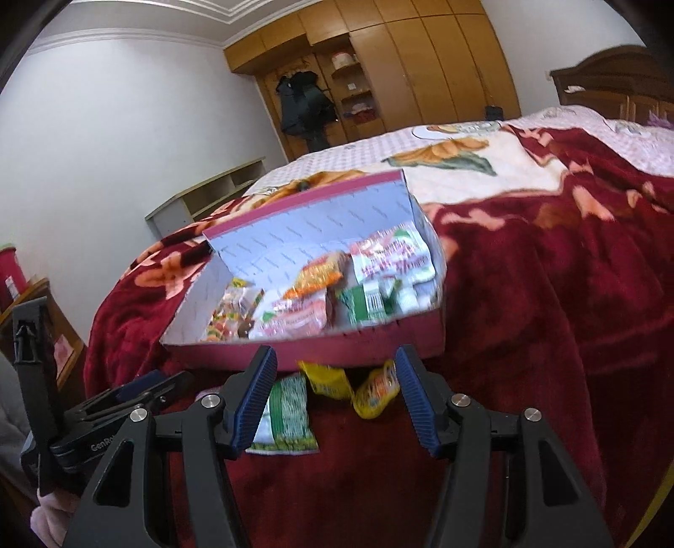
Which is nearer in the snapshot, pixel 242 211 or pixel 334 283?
pixel 334 283

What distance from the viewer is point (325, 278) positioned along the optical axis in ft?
0.73

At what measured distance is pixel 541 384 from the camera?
104mm

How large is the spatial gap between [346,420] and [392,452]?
0.04 m

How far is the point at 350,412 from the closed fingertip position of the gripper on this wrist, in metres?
0.07

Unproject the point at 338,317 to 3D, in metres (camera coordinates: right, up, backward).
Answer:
(0.001, -0.027, -0.202)

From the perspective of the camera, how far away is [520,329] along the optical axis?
138 millimetres

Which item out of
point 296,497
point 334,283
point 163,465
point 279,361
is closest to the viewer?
point 163,465

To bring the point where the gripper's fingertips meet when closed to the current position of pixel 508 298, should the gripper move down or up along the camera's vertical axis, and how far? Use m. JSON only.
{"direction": "up", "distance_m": 0.025}

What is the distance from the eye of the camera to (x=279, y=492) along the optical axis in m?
0.13

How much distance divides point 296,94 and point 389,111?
1.24 meters

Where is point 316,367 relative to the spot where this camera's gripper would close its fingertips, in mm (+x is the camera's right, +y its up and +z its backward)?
(-17, -28, -60)

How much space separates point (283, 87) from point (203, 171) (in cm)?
177.8

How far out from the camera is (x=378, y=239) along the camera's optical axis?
251 millimetres

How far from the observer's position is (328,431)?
0.16m

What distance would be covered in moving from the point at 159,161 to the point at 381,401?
2091 mm

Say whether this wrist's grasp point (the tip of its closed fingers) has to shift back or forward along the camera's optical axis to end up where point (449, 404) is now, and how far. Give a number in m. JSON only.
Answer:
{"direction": "back", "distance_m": 0.058}

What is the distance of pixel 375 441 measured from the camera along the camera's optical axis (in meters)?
0.14

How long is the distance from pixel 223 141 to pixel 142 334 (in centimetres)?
248.1

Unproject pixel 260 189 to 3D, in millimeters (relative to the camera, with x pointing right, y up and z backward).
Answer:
(-310, 374, -965)

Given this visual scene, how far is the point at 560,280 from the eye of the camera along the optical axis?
0.15 meters

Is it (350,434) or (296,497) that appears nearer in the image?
(296,497)

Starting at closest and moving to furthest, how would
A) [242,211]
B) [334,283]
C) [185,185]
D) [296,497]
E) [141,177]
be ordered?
[296,497] < [334,283] < [242,211] < [141,177] < [185,185]

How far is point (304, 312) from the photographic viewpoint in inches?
7.93

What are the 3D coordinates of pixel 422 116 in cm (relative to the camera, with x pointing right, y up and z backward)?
(88.4, 175.1, -221.3)

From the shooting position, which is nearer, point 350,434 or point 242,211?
point 350,434

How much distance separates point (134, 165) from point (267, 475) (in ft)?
6.41
